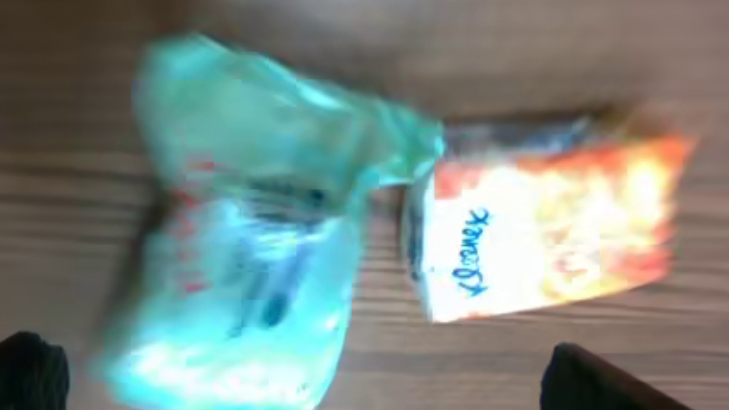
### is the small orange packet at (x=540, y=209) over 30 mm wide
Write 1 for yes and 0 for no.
1

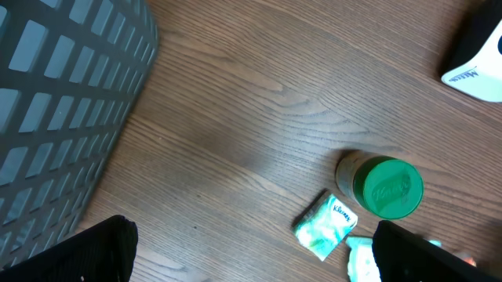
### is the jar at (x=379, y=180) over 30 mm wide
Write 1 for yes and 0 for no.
1

